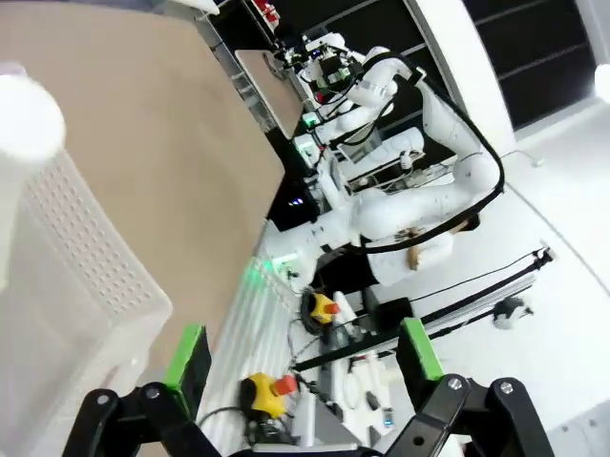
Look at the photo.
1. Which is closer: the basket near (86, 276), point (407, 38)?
The basket near (86, 276).
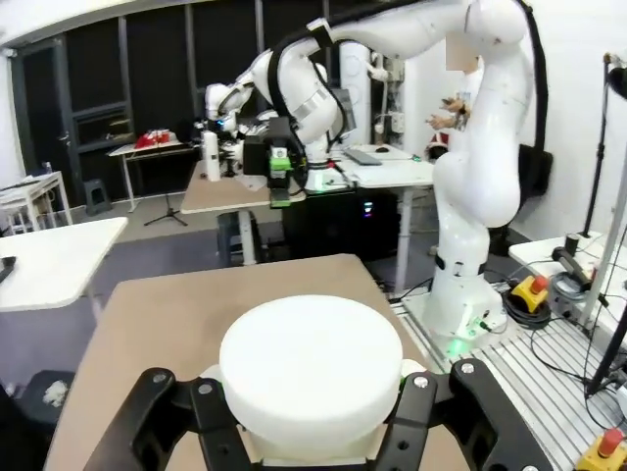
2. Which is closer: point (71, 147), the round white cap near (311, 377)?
The round white cap near (311, 377).
